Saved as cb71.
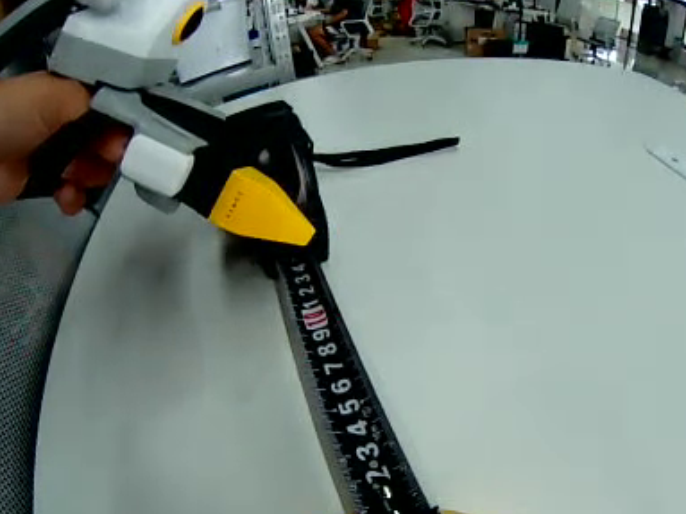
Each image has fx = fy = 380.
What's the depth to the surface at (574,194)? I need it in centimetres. 24.2 centimetres
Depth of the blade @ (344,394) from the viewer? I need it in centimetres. 13.4 centimetres
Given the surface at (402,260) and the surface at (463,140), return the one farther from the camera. the surface at (463,140)
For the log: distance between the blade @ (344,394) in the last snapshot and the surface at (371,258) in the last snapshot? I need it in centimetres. 9.4 centimetres
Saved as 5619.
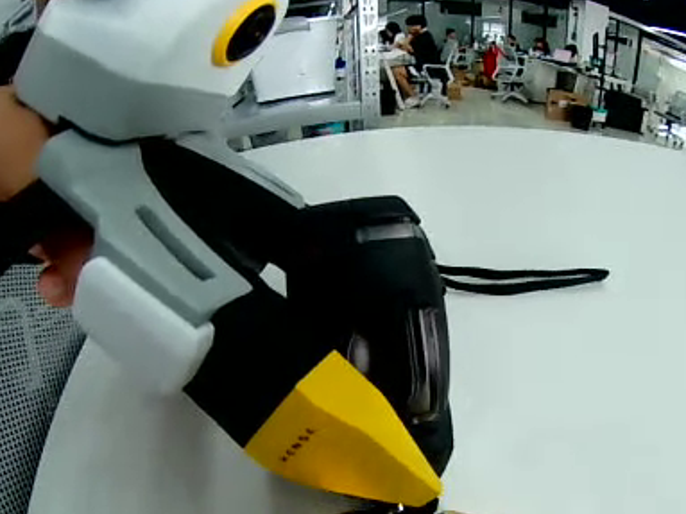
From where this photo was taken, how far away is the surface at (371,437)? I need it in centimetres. 7.6 centimetres
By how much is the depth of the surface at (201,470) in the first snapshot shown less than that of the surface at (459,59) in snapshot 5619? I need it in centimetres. 466.2 centimetres
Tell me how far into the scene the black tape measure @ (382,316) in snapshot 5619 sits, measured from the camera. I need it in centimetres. 9.3 centimetres
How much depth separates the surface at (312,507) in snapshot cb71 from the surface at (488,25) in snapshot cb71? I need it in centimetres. 368.7 centimetres
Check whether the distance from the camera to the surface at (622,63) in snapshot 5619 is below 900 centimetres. yep
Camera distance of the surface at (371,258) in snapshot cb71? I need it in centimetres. 21.2 centimetres
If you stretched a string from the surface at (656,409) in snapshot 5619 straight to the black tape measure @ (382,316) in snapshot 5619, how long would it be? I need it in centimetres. 14.6 centimetres
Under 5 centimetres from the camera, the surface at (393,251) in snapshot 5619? nope
